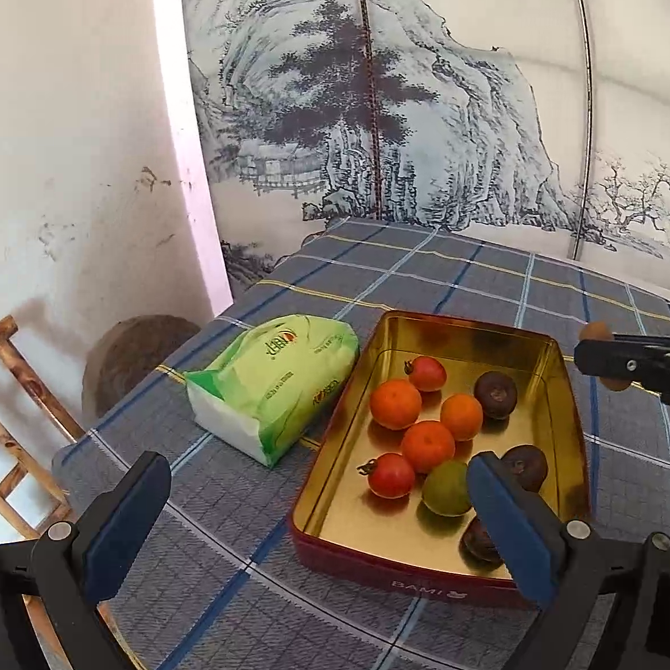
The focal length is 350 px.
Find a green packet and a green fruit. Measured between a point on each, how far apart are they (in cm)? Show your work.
Green packet: at (258, 396), depth ≈ 24.7 cm
Green fruit: at (446, 497), depth ≈ 19.7 cm
Difference in the image plane ≈ 13.6 cm
Depth difference = 24.7 − 19.7 = 5.0 cm
Straight-line distance = √(difference in the image plane² + depth difference²) = √(13.6² + 5.0²) = 14.5 cm
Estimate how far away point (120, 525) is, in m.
0.071
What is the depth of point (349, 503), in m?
0.228
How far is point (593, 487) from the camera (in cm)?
20.3
